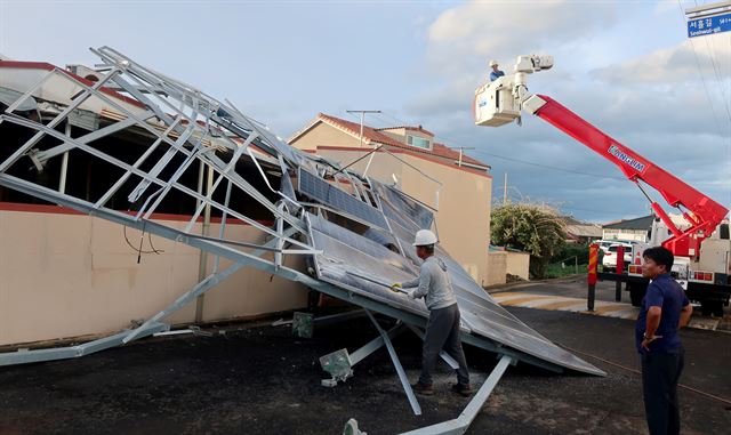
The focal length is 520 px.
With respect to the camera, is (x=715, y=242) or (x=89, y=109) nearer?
(x=89, y=109)

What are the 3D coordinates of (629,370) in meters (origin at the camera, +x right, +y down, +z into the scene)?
(3.49, 2.02, 6.81)

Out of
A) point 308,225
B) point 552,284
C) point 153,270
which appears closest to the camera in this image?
point 308,225

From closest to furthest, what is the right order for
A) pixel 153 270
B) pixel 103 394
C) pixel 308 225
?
pixel 103 394
pixel 308 225
pixel 153 270

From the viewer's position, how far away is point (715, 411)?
5387 mm

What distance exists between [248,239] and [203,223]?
955 millimetres

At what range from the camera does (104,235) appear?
7047 millimetres

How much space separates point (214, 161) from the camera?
5.68 meters

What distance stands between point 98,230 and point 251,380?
10.3ft

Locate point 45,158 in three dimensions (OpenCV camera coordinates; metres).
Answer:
(-3.33, -0.62, 5.38)

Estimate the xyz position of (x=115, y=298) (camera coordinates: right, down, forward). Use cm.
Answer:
(-348, 113, 720)

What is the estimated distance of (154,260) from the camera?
7.72 m

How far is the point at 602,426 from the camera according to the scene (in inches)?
191

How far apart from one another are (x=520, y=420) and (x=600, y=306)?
30.8ft

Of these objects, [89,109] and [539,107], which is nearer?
[89,109]

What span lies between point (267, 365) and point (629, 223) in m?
60.3

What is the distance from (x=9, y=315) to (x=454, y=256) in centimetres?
1132

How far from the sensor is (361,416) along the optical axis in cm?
479

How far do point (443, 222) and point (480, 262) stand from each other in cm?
256

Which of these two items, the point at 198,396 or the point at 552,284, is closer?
the point at 198,396

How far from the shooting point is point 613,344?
8492 mm

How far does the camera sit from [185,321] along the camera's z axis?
26.8 feet

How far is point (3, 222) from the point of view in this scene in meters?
6.04
